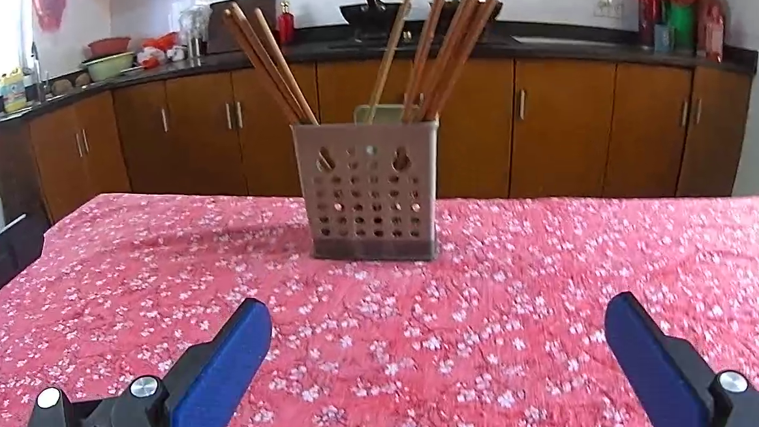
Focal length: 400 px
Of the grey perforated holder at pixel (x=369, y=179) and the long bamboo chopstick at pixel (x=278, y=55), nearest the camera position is the long bamboo chopstick.
